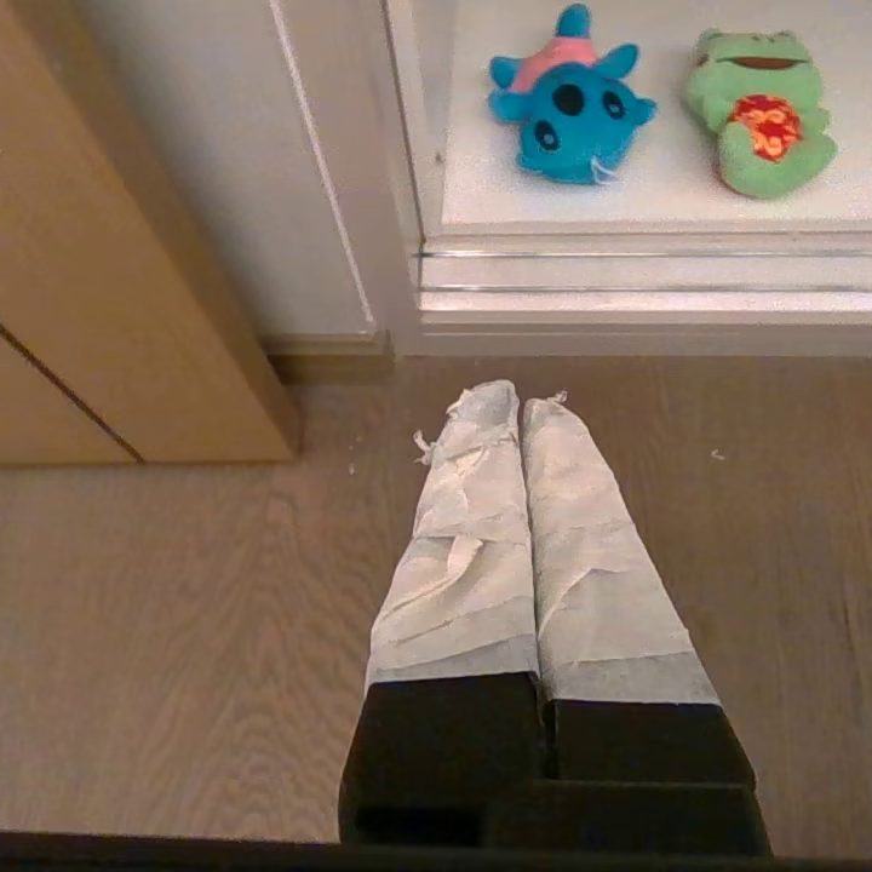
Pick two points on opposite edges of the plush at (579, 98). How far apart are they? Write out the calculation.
Actual span ≈ 15.2 cm
Opposite edges: (519, 141), (636, 60)
Apparent span = √((636 − 519)² + (141 − 60)²) = 142 px
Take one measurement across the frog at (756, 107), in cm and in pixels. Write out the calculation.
Actual span ≈ 12.1 cm
Opposite edges: (706, 131), (820, 77)
Apparent span = √((820 − 706)² + (131 − 77)²) = 126 px
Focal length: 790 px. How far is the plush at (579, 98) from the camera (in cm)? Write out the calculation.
Distance = focal length × actual span ÷ apparent span = 790 × 15.2 ÷ 142 = 84.6 cm
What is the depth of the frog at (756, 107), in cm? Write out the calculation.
Distance = focal length × actual span ÷ apparent span = 790 × 12.1 ÷ 126 = 75.9 cm
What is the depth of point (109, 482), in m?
0.841
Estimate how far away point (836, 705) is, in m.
0.685
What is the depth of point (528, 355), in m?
0.861
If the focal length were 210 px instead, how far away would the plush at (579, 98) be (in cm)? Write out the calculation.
Distance = focal length × actual span ÷ apparent span = 210 × 15.2 ÷ 142 = 22.5 cm
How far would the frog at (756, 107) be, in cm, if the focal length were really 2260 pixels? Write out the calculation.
Distance = focal length × actual span ÷ apparent span = 2260 × 12.1 ÷ 126 = 217.0 cm
